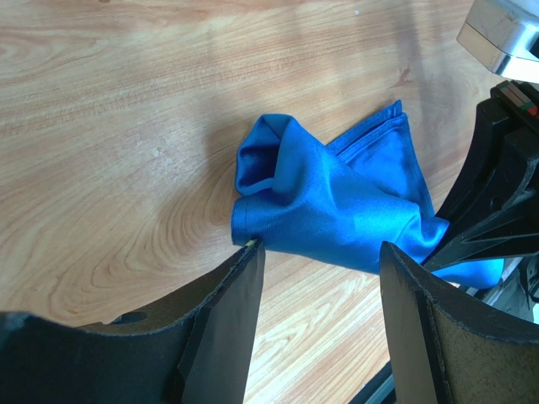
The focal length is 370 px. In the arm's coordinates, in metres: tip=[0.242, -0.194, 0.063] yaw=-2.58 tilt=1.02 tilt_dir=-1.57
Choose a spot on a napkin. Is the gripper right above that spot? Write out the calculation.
Napkin: pixel (338, 198)
Spot straight below the gripper: (284, 243)
Gap right in the image ≈ 0.030 m
Gap up in the image ≈ 0.019 m
Image right, in the arm's axes = (cos(yaw), sin(yaw)) = (cos(-2.58), sin(-2.58)) = (-0.846, -0.533)
Image up, in the arm's axes = (-sin(yaw), cos(yaw)) = (0.533, -0.846)
Move = gap right × image right + gap up × image up = 0.030 × (-0.846, -0.533) + 0.019 × (0.533, -0.846) = (-0.015, -0.032) m
Goal = tip + move = (0.242, -0.194) + (-0.015, -0.032) = (0.227, -0.226) m
Length of the move = √((-0.015)² + (-0.032)²) = 0.035 m
Lined up (within 0.02 m)? 0.035 ≥ 0.02, so no
